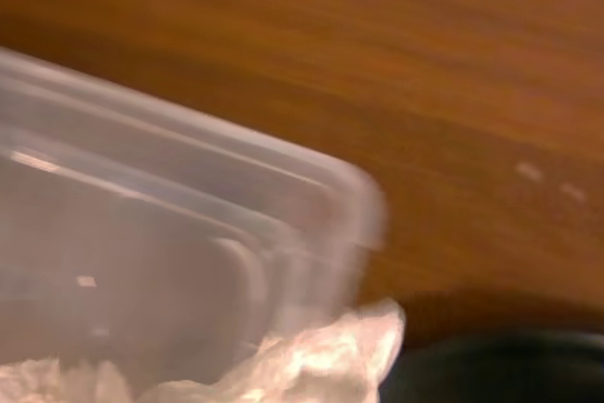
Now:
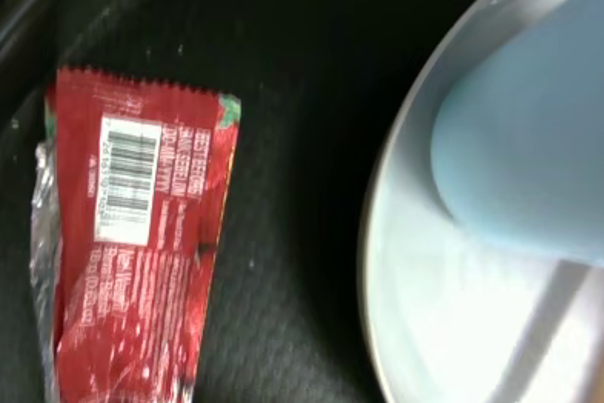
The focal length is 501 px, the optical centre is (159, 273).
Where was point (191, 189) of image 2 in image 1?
out of view
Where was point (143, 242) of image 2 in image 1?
out of view
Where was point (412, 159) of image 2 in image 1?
out of view
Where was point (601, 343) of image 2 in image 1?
out of view
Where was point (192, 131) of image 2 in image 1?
out of view
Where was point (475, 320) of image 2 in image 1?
out of view
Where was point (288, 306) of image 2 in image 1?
out of view
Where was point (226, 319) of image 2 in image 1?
out of view
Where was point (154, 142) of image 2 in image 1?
out of view
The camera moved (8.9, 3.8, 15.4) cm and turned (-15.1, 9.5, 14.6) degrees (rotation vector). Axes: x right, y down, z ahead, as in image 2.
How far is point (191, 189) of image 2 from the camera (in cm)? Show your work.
Match in image 1: out of view, so can't triangulate
Estimated depth ≈ 14.0 cm
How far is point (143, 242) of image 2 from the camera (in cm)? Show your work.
Match in image 1: out of view, so can't triangulate
Estimated depth ≈ 14.0 cm
